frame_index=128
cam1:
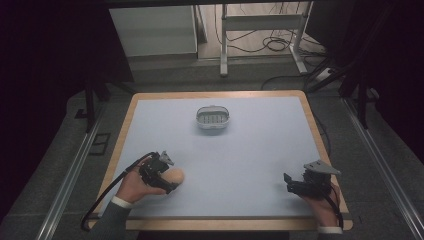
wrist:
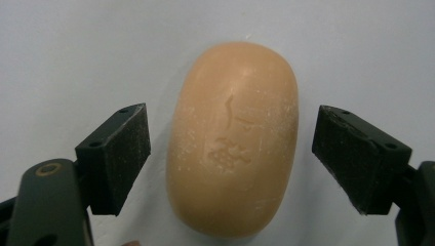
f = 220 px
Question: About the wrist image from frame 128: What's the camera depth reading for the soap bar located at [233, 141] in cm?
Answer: 9.1 centimetres or so.

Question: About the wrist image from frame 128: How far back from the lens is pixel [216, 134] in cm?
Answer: About 9.1 centimetres from the camera.

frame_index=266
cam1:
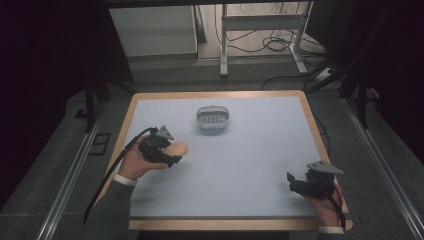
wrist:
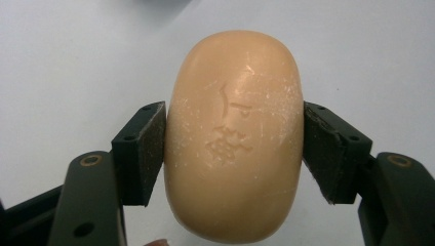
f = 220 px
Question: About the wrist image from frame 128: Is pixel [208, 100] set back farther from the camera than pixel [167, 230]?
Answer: No.

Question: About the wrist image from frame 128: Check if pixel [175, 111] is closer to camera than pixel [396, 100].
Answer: Yes.

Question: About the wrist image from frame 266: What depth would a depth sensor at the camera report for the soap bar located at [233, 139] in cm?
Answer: I'd say 7.8 centimetres.

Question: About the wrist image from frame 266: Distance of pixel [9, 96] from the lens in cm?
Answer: Approximately 21.1 centimetres.

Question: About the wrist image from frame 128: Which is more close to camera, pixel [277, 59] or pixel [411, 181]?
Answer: Pixel [411, 181] is closer to the camera.

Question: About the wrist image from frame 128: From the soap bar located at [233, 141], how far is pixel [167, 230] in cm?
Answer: Roughly 6.5 centimetres.

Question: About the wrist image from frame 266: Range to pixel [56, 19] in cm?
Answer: It's about 23.1 centimetres away.

